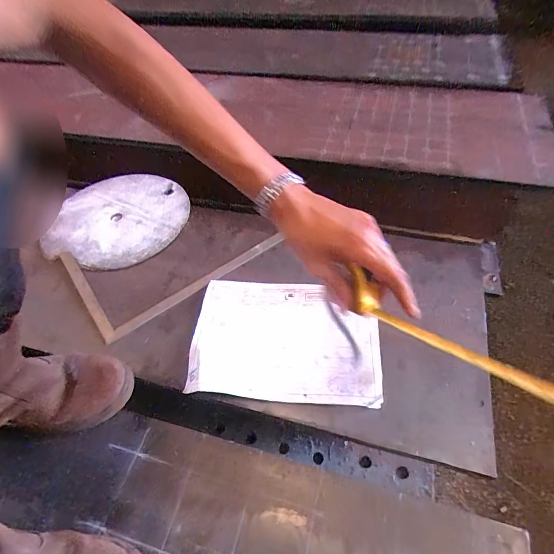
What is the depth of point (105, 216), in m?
0.803
